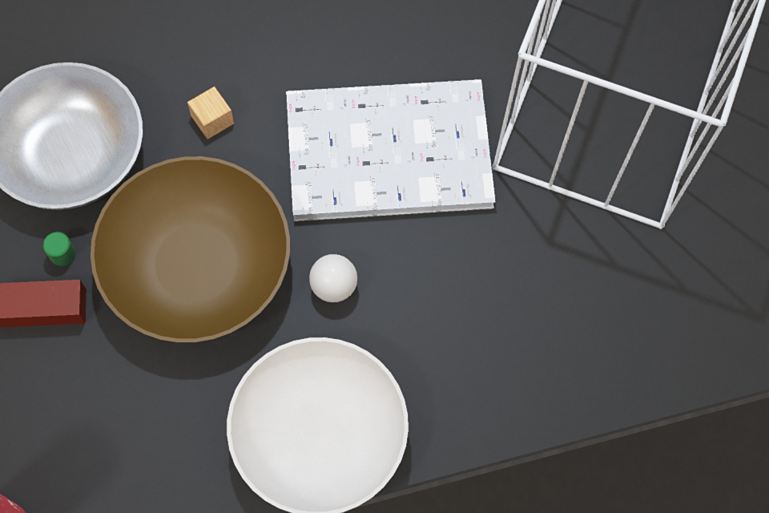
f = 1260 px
> How far off is the spot at pixel x=373, y=472 from whoever took this picture? In cm, please.
The spot at pixel x=373, y=472 sits 99.9 centimetres from the camera.
> I need the actual distance from the bowl seen at x=317, y=426 to the spot at pixel x=585, y=2, not the on-screen one. In cm, please.
As the crow flies, the bowl seen at x=317, y=426 to the spot at pixel x=585, y=2 is 46.7 centimetres.
> what's the real distance the block seen at x=211, y=112 to the cylinder seen at x=59, y=248
In cm, please.
A straight line from the block seen at x=211, y=112 to the cylinder seen at x=59, y=248 would be 17.4 centimetres long.
> I need to know which of the spot at pixel x=714, y=453 and the block seen at x=211, y=112 is farther from the camera.
In terms of distance to the camera, between the spot at pixel x=714, y=453 and the block seen at x=211, y=112 the larger belongs to the spot at pixel x=714, y=453.
> Give me the depth of the bowl seen at x=317, y=426. In cm, please.
Measured from the camera, the bowl seen at x=317, y=426 is 102.1 centimetres away.
